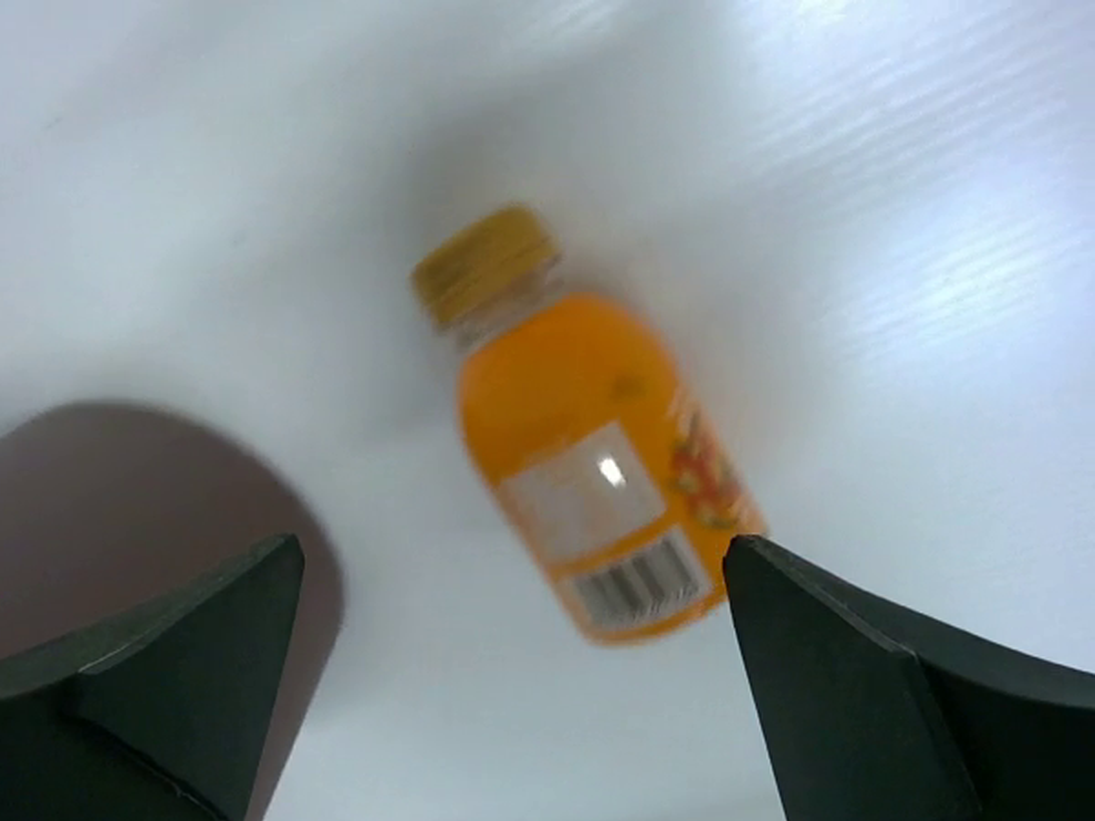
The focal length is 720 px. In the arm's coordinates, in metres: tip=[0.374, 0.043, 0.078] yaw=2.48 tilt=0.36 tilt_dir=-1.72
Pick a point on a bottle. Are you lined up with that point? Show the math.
Bottle: at (594, 447)
Spot straight below the gripper: (536, 463)
Error right in the picture ~ 0.014 m
Error up in the picture ~ 0.005 m
Picture right, in the arm's axes = (cos(yaw), sin(yaw)) = (cos(2.48), sin(2.48)) = (-0.789, 0.614)
Picture up, in the arm's axes = (-sin(yaw), cos(yaw)) = (-0.614, -0.789)
Move = error right * picture right + error up * picture up = 0.014 * (-0.789, 0.614) + 0.005 * (-0.614, -0.789) = (-0.014, 0.005) m
Target = tip + move = (0.374, 0.043) + (-0.014, 0.005) = (0.360, 0.048) m
Length of the move = sqrt((-0.014)**2 + 0.005**2) = 0.015 m
Lined up (within 0.02 m)? 0.015 < 0.02, so yes
